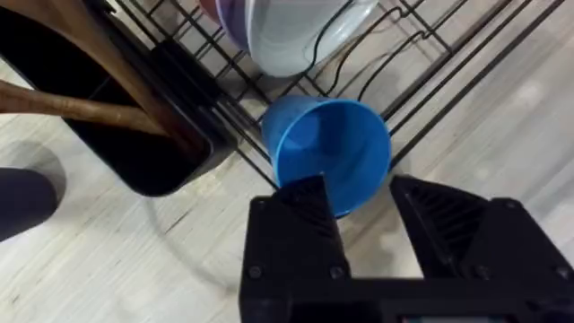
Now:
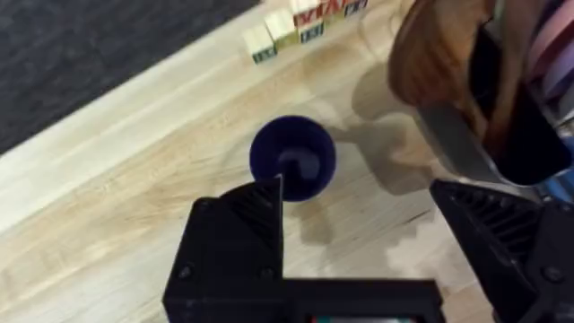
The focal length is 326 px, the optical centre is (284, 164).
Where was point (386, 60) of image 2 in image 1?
hidden
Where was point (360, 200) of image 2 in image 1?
[112, 218]
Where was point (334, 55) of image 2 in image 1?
hidden
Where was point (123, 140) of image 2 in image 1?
out of view
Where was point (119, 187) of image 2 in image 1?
out of view
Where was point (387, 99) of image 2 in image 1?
hidden
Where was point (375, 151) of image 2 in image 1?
hidden
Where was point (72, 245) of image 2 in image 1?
out of view
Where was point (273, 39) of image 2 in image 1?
out of view
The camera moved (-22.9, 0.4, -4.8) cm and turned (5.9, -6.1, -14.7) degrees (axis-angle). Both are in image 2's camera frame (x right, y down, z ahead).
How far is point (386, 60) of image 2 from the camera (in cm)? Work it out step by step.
In image 1: hidden, so can't triangulate
Depth ≈ 38.4 cm
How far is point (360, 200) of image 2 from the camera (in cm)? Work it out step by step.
In image 1: (112, 218)
Lens distortion: small
Corrected for the turn = (112, 218) rotated by (-5.9, 6.1, 14.7) degrees = (140, 209)
Shift in x = 140 − 360 = -220 px
Pixels from centre = 140 − 284 = -144 px
Depth = (focal length × move right − pixels from centre × move ahead) / shift = (326 × (-22.9) − (-144) × (-4.8)) / (-220) = (-7465.4 − 691.2) / (-220) = -8156.6 / (-220) = 37.1 cm
